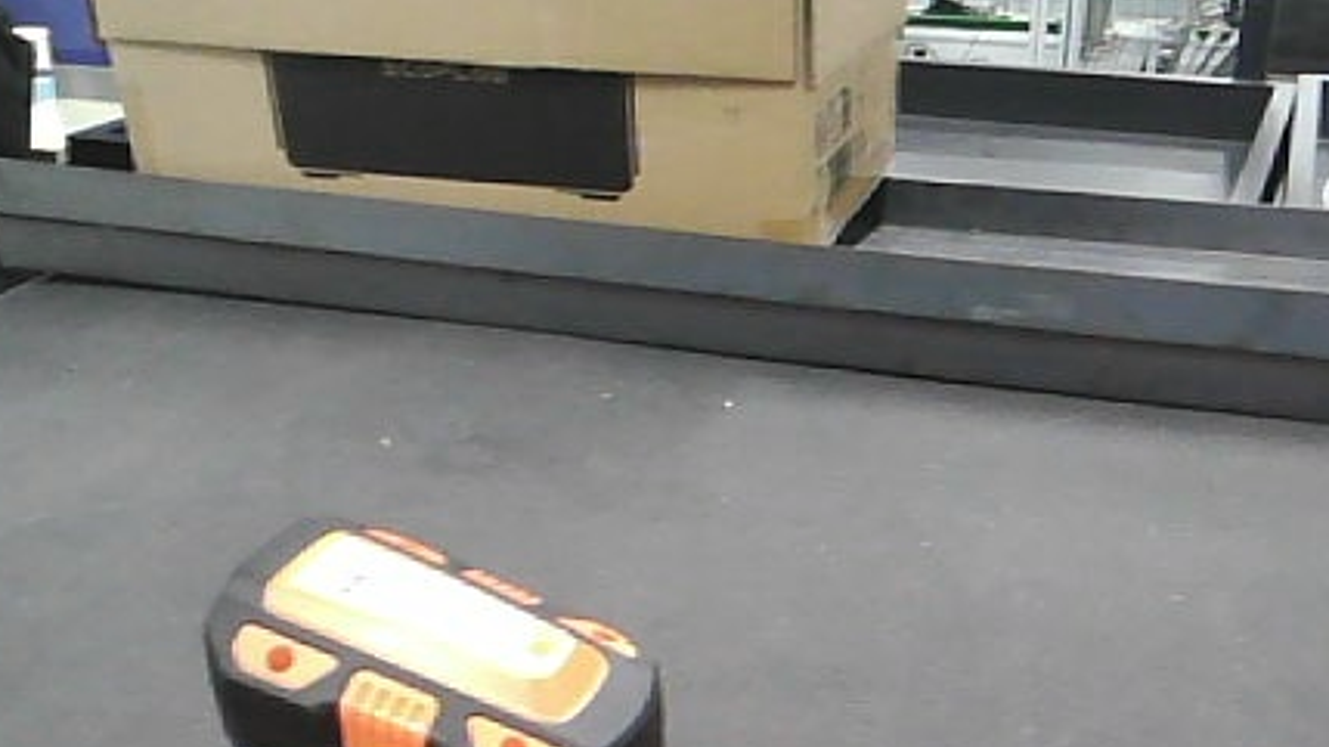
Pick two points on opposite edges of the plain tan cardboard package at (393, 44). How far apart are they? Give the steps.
Actual size ≈ 49.1 cm
Opposite edges: (113, 44), (893, 44)
Size in the image = 893 - 113 = 780 px
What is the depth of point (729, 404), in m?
0.879
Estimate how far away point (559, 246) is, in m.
0.935
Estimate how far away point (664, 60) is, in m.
0.896
